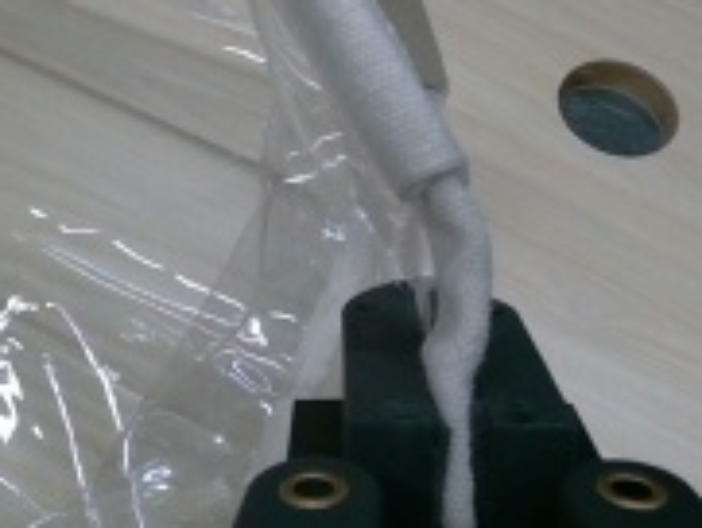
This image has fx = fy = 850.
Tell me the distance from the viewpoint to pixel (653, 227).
319 millimetres
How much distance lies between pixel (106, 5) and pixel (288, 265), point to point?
148 millimetres
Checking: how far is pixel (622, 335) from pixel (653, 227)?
49 millimetres
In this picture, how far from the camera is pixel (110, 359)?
280 millimetres
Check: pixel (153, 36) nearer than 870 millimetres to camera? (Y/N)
Y
